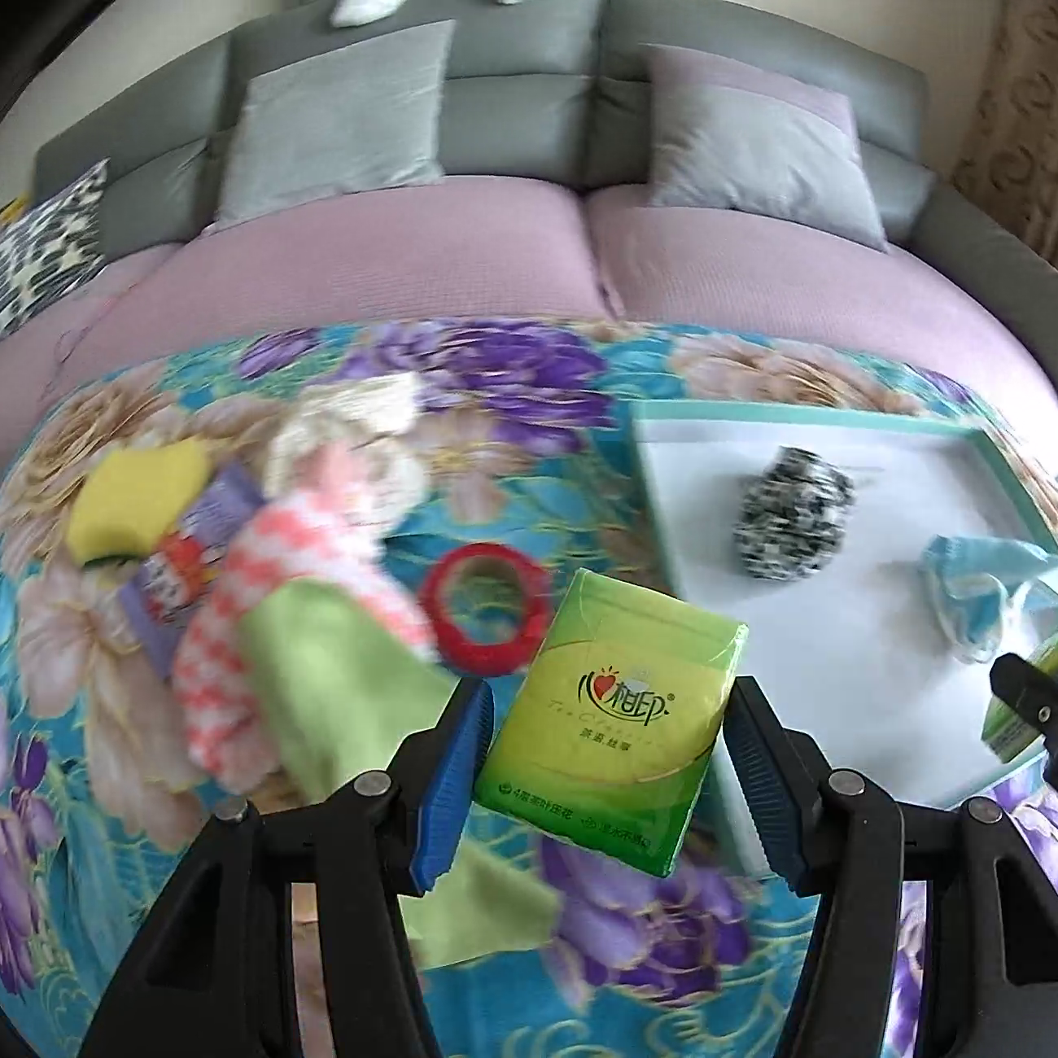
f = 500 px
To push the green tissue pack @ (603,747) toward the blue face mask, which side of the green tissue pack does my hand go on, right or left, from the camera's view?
Left.
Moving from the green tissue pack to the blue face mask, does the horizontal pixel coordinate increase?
Yes.
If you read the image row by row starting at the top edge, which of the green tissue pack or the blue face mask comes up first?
The blue face mask.
